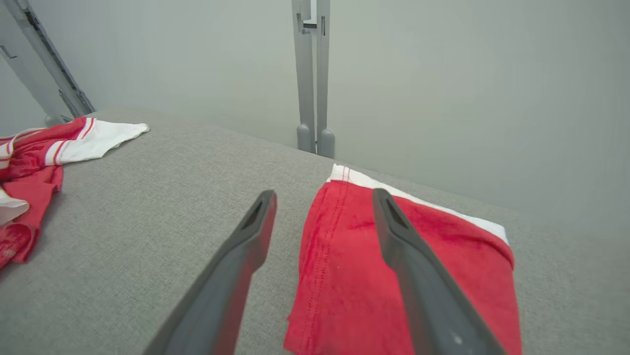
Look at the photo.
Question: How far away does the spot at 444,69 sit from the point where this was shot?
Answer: about 0.459 meters

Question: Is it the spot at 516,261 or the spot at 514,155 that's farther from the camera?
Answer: the spot at 514,155

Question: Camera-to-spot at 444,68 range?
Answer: about 0.459 meters

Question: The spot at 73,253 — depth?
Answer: about 0.244 meters

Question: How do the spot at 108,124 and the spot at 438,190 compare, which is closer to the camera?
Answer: the spot at 438,190

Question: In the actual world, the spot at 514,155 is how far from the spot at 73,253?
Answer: about 0.733 meters

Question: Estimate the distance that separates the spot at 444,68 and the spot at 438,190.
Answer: about 0.266 meters

